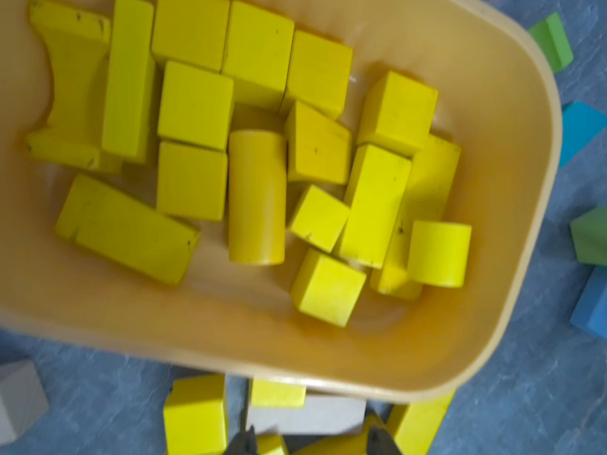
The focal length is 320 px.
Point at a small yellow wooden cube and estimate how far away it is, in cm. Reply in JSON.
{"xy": [321, 58], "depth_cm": 15.0}
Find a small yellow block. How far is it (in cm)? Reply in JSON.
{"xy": [259, 34], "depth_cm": 14.2}
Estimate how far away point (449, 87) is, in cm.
16.9
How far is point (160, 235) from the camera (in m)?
0.160
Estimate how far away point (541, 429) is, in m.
0.256
